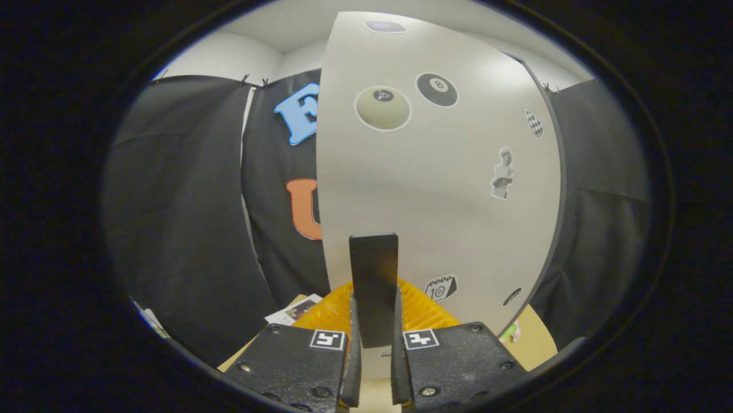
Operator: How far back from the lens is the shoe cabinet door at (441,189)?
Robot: 15.5 cm.
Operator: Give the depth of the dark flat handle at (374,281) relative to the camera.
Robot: 11.5 cm.
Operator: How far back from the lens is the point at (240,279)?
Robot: 71.5 cm.
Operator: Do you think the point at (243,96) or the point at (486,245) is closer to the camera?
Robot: The point at (486,245).
